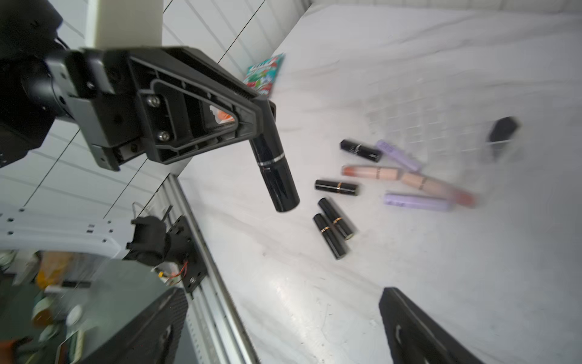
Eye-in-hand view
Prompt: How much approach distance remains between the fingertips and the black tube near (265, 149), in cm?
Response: To be level with the black tube near (265, 149), the gripper must still advance 7.4 cm.

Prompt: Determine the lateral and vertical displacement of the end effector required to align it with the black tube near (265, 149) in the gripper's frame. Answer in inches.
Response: The sideways and vertical offset from the gripper's axis to the black tube near (265, 149) is 0.5 in to the left and 1.7 in up.

